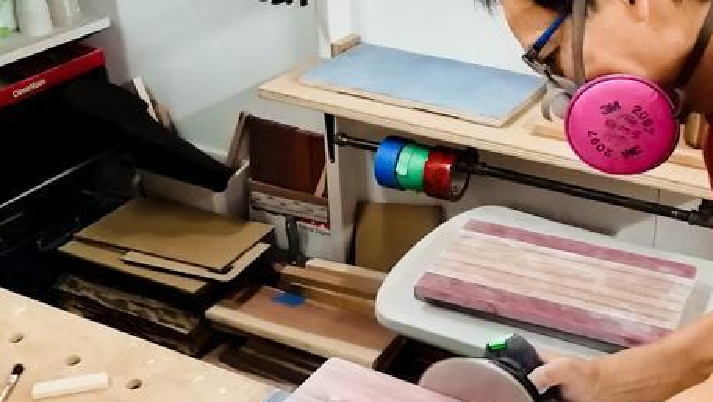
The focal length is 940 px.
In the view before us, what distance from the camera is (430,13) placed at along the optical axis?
2273mm

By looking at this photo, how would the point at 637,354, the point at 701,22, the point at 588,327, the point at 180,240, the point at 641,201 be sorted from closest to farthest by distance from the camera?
the point at 701,22, the point at 637,354, the point at 588,327, the point at 641,201, the point at 180,240

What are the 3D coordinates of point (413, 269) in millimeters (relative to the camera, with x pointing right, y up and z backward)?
(120, -145, -1976)

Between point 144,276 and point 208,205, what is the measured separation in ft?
1.12

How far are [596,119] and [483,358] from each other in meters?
0.32

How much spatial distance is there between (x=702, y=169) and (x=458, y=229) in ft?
1.86

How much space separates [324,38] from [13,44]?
84 cm

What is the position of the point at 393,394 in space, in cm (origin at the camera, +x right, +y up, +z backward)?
(4, -23, -109)

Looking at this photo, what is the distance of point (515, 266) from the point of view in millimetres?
1929

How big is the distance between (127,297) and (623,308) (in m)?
1.43

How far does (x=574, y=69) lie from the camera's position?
981mm

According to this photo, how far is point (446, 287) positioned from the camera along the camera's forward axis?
1865 mm

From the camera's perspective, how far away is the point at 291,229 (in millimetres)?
2746

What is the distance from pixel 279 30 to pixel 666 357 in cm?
167

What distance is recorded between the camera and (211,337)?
8.70ft

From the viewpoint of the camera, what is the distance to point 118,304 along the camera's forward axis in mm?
2625

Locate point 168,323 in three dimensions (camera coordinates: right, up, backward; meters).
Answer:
(-0.50, -0.33, -2.58)

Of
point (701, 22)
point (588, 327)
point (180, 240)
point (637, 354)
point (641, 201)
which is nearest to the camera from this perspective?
point (701, 22)

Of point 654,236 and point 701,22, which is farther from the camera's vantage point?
point 654,236

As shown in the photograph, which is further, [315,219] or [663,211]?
[315,219]

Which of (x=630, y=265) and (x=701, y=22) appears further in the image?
(x=630, y=265)

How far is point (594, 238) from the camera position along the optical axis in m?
2.04

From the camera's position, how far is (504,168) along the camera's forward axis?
225 centimetres
